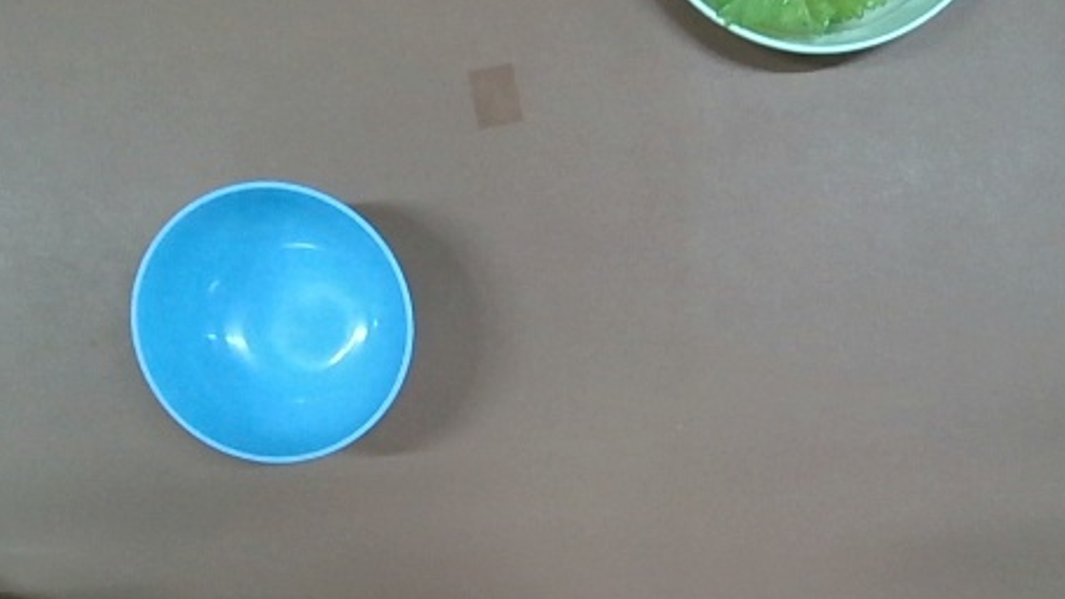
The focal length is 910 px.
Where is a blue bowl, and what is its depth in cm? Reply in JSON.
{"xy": [270, 295], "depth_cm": 47.4}
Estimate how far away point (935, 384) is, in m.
0.504
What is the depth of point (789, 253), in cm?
49.1
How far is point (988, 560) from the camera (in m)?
0.520
